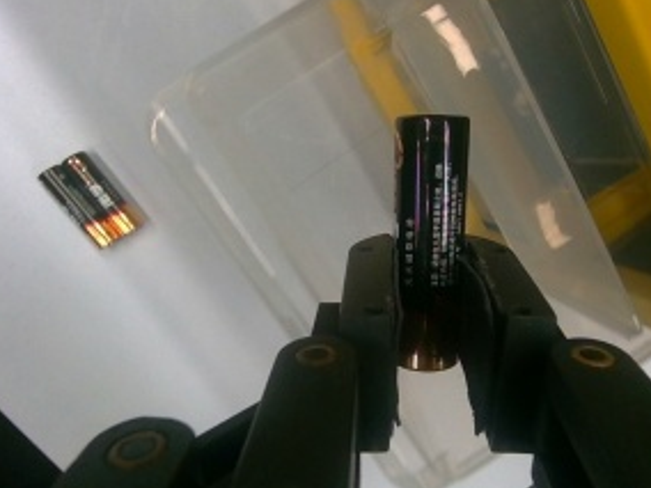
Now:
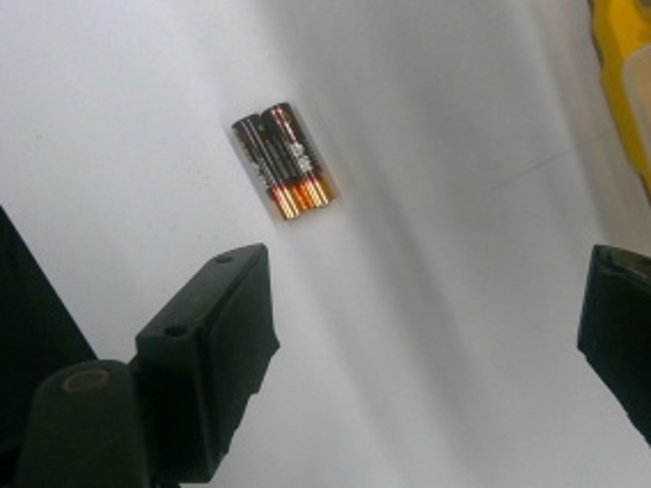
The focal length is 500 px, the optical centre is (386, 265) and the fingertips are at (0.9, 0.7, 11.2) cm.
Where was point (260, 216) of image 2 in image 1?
[82, 246]
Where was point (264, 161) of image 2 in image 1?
[72, 202]
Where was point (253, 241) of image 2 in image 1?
[82, 267]
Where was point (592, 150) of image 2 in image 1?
[366, 146]
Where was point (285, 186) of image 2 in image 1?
[95, 220]
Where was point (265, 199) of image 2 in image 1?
[82, 232]
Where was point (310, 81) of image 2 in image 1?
[105, 129]
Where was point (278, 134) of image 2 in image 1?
[78, 179]
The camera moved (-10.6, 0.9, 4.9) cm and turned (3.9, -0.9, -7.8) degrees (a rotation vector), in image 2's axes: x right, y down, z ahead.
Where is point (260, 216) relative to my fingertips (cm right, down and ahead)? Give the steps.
Match in image 1: (82, 246)
Lens distortion: small
With the camera's turn undone = (82, 246) rotated by (-3.9, 0.9, 7.8) degrees = (97, 240)
Parallax in x = 97 - 260 = -163 px
Pixels from centre = 97 - 386 = -289 px
Depth = (focal length * move right - pixels from centre * move ahead) / parallax = (500 * (-10.6) - (-289) * 4.9) / (-163) = (-5300 - (-1416.1)) / (-163) = -3883.9 / (-163) = 23.8 cm
Right of the camera = (x - centre x) * depth / focal length = (260 - 386) * 23.8 / 500 = -6.0 cm
Down from the camera = (y - centre y) * depth / focal length = (216 - 265) * 23.8 / 500 = -2.3 cm
Offset = (right, down, depth) - fingertips = (-6.0, -2.3, 23.8) - (0.9, 0.7, 11.2) = (-6.9, -3.0, 12.6) cm
Between the fingers? no
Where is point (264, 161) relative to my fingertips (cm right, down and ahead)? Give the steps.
Match in image 1: (72, 202)
Lens distortion: small
With the camera's turn undone = (72, 202) rotated by (-3.9, 0.9, 7.8) degrees = (94, 196)
Parallax in x = 94 - 264 = -170 px
Pixels from centre = 94 - 386 = -292 px
Depth = (focal length * move right - pixels from centre * move ahead) / parallax = (500 * (-10.6) - (-292) * 4.9) / (-170) = (-5300 - (-1430.8)) / (-170) = -3869.2 / (-170) = 22.8 cm
Right of the camera = (x - centre x) * depth / focal length = (264 - 386) * 22.8 / 500 = -5.6 cm
Down from the camera = (y - centre y) * depth / focal length = (161 - 265) * 22.8 / 500 = -4.7 cm
Offset = (right, down, depth) - fingertips = (-5.6, -4.7, 22.8) - (0.9, 0.7, 11.2) = (-6.5, -5.4, 11.6) cm
Between the fingers? no
